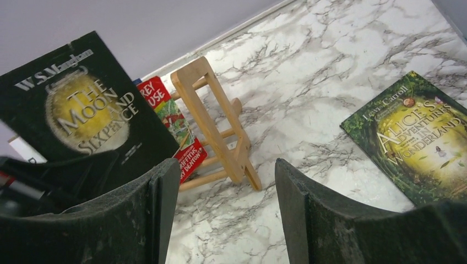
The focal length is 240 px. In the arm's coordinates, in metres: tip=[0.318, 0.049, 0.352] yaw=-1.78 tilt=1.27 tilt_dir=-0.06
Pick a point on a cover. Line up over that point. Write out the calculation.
Cover: pixel (407, 127)
Where the gripper would land: (314, 202)
Error right in the image ~ 0.166 m
Error up in the image ~ 0.111 m
Image right, in the arm's axes = (cos(yaw), sin(yaw)) = (cos(-1.78), sin(-1.78)) = (-0.208, -0.978)
Image up, in the arm's axes = (-sin(yaw), cos(yaw)) = (0.978, -0.208)
Move = error right * image right + error up * image up = 0.166 * (-0.208, -0.978) + 0.111 * (0.978, -0.208) = (0.074, -0.185) m
Goal = tip + move = (0.318, 0.049) + (0.074, -0.185) = (0.392, -0.136) m
Distance to move = sqrt(0.074**2 + (-0.185)**2) = 0.199 m
Already lined up (within 0.02 m)? 0.199 >= 0.02, so no
